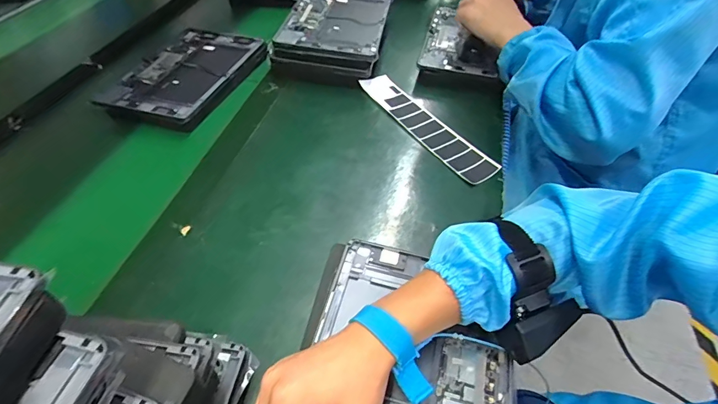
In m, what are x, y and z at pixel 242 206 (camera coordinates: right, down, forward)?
(-0.140, 0.005, 0.472)

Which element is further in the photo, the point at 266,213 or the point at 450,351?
the point at 266,213

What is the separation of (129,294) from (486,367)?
34.3 cm

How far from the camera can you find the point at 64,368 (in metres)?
0.18

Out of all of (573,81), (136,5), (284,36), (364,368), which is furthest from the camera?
(136,5)

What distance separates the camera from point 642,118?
1.333ft

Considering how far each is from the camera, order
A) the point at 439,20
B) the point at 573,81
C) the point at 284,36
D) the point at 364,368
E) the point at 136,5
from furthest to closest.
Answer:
the point at 136,5 → the point at 439,20 → the point at 284,36 → the point at 573,81 → the point at 364,368

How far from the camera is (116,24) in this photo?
118.9cm

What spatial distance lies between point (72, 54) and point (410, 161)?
1.23 meters

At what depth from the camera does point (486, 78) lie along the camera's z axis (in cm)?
60.2

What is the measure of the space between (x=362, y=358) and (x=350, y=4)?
2.153 ft

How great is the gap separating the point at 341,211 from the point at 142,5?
1.11 metres

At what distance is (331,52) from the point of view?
0.60 meters

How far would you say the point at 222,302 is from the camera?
0.39 metres

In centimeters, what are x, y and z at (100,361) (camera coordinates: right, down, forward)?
(-12.0, 7.4, 18.2)

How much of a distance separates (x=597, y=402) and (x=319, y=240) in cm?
40.4

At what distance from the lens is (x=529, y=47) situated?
1.617ft

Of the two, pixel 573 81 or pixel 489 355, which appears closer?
pixel 489 355

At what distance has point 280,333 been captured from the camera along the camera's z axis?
1.213ft

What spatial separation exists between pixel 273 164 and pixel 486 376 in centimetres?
35.5

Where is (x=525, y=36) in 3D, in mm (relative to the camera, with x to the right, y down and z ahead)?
(217, -215, 510)

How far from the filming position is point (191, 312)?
0.38m
